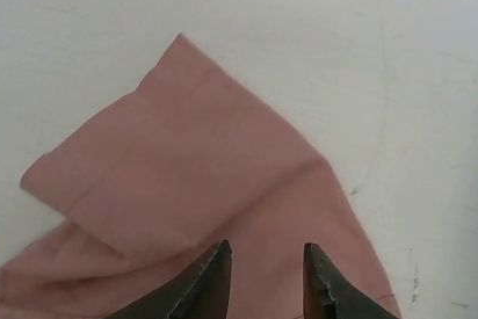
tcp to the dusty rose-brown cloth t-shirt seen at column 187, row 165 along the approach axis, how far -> 10.0 cm.
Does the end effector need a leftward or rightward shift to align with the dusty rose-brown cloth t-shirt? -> Left.
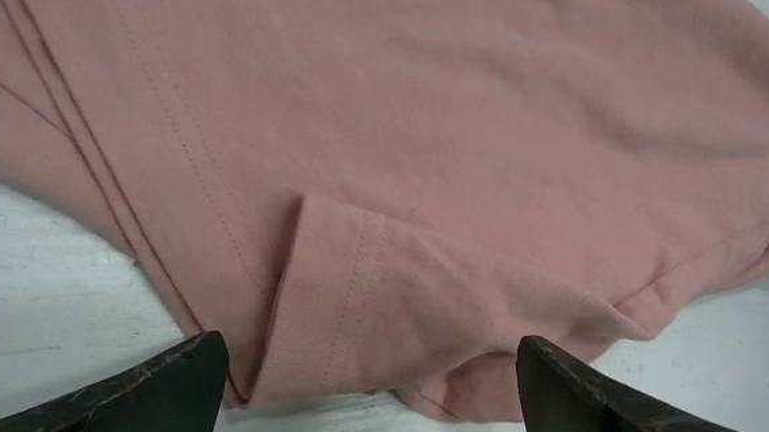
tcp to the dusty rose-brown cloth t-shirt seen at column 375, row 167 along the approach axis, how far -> 6.8 cm.
